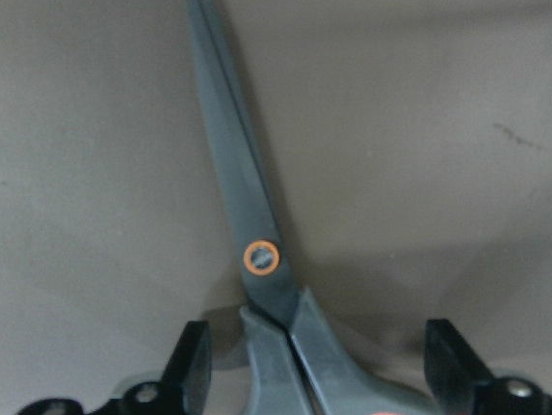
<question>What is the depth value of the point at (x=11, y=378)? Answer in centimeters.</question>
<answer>Approx. 17.2 centimetres</answer>
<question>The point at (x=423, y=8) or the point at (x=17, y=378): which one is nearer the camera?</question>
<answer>The point at (x=423, y=8)</answer>
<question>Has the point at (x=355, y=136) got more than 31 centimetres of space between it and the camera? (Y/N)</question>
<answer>N</answer>
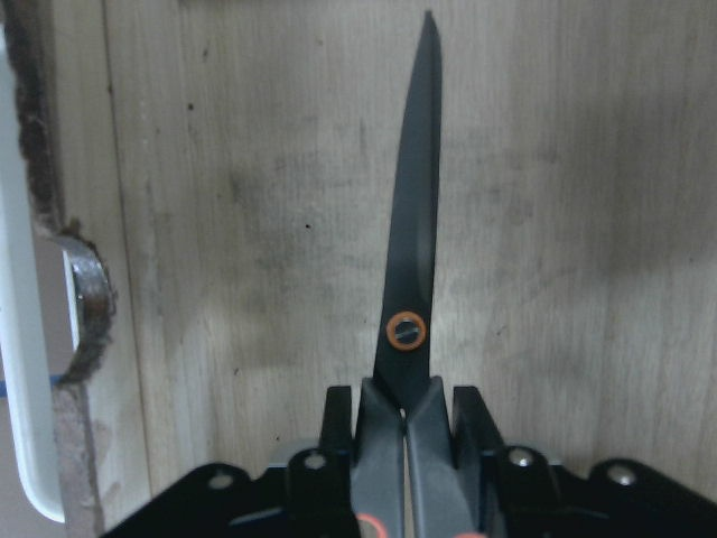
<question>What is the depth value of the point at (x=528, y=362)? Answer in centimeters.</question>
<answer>Approx. 20.2 centimetres</answer>
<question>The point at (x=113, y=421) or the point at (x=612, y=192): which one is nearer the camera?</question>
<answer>The point at (x=113, y=421)</answer>
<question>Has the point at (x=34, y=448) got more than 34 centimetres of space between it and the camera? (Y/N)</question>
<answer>N</answer>
